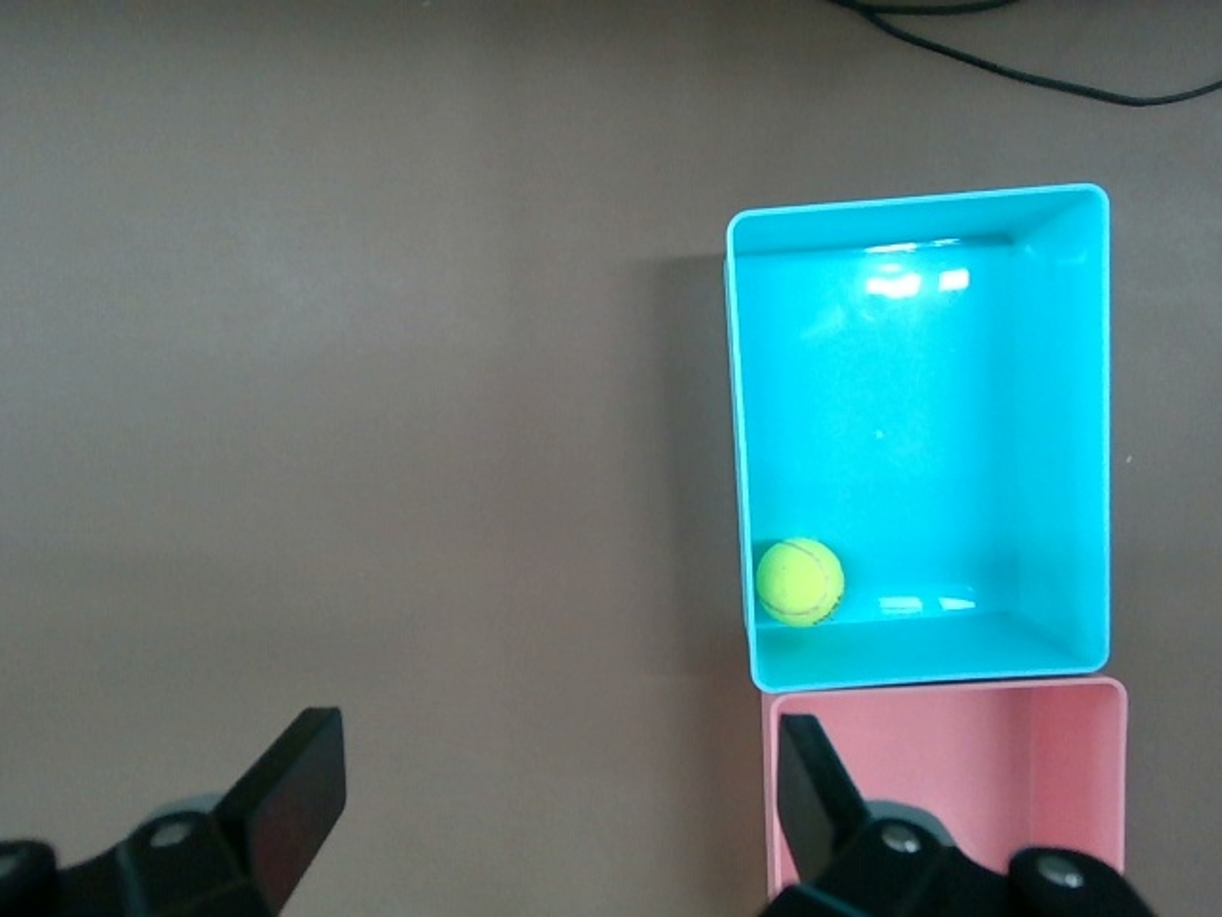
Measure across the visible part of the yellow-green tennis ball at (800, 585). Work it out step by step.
True size ≈ 6.2 cm
Opposite edges: (800, 539), (800, 625)
Size in pixels = 625 - 539 = 86 px
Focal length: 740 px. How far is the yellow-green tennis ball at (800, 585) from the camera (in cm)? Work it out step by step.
Depth = focal length * true size / size in pixels = 740 * 6.2 / 86 = 53.3 cm
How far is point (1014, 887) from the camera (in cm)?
9.7
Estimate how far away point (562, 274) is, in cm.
57.3
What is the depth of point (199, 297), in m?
0.584
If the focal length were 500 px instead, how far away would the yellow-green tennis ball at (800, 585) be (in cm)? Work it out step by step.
Depth = focal length * true size / size in pixels = 500 * 6.2 / 86 = 36.0 cm
